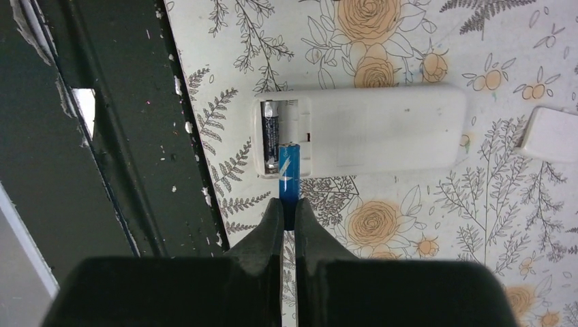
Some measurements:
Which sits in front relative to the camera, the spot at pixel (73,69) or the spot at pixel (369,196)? The spot at pixel (73,69).
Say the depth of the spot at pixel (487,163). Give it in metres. Approximately 0.216 meters.
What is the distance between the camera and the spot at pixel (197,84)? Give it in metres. Approximately 0.175 meters.
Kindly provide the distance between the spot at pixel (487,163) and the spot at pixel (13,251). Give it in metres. Approximately 0.337 meters.
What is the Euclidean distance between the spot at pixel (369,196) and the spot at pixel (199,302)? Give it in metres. Approximately 0.196 meters.
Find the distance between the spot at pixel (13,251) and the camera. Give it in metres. Approximately 0.196 meters.
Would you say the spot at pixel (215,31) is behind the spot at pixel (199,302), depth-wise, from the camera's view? Yes.
